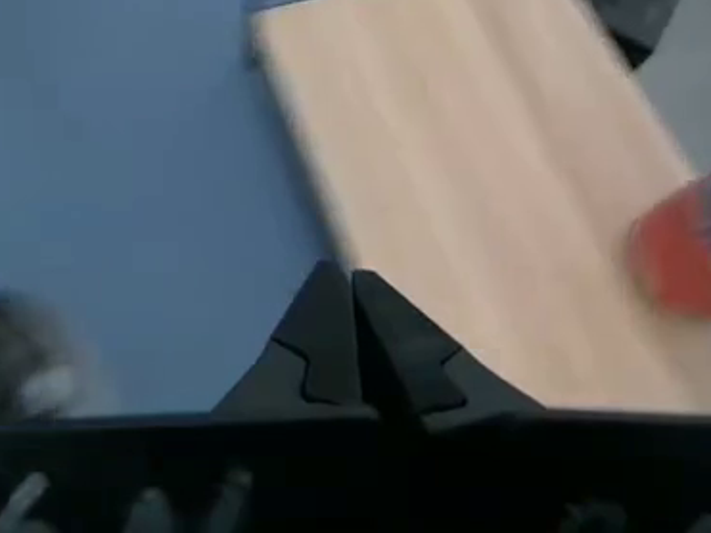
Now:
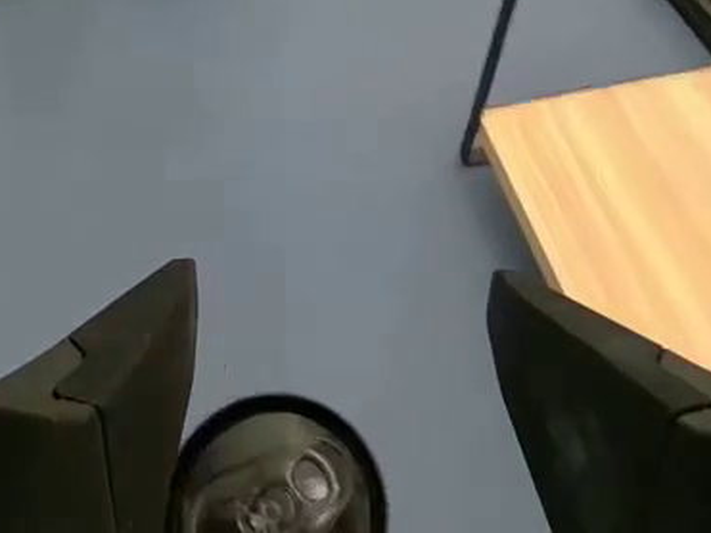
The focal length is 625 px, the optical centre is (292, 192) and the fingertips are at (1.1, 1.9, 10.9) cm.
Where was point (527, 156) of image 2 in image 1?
[301, 64]
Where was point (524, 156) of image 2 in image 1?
[298, 64]
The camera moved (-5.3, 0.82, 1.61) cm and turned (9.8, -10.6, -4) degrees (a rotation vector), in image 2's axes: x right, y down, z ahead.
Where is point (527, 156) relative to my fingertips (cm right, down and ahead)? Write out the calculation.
Match in image 1: (301, 64)
Lens distortion: small
Without the rotation = (301, 64) rotated by (-9.8, 10.6, 4) degrees = (422, 176)
Disparity in x = 422 − 527 = -105 px
Pixels from centre = 422 − 292 = 130 px
Depth = (focal length × move right − pixels from centre × move ahead) ÷ disparity = (625 × (-5.3) − 130 × 1.61) ÷ (-105) = (-3312.5 − 209.3) ÷ (-105) = -3521.8 ÷ (-105) = 33.5 cm
Right of the camera = (x − centre x) × depth ÷ focal length = (527 − 292) × 33.5 ÷ 625 = 12.6 cm
Down from the camera = (y − centre y) × depth ÷ focal length = (156 − 192) × 33.5 ÷ 625 = -1.9 cm
Offset = (right, down, depth) − fingertips = (12.6, -1.9, 33.5) − (1.1, 1.9, 10.9) = (11.5, -3.8, 22.6) cm
If I closed now, would that point be between the fingertips? no
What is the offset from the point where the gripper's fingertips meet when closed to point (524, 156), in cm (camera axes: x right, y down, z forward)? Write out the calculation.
Match in image 1: (298, 64)
Lens distortion: small
Without the rotation = (298, 64) rotated by (-9.8, 10.6, 4) degrees = (419, 176)
Disparity in x = 419 − 524 = -105 px
Pixels from centre = 419 − 292 = 127 px
Depth = (focal length × move right − pixels from centre × move ahead) ÷ disparity = (625 × (-5.3) − 127 × 1.61) ÷ (-105) = (-3312.5 − 204.47) ÷ (-105) = -3516.97 ÷ (-105) = 33.5 cm
Right of the camera = (x − centre x) × depth ÷ focal length = (524 − 292) × 33.5 ÷ 625 = 12.4 cm
Down from the camera = (y − centre y) × depth ÷ focal length = (156 − 192) × 33.5 ÷ 625 = -1.9 cm
Offset = (right, down, depth) − fingertips = (12.4, -1.9, 33.5) − (1.1, 1.9, 10.9) = (11.3, -3.8, 22.6) cm
If I closed now, would that point be between the fingertips? no
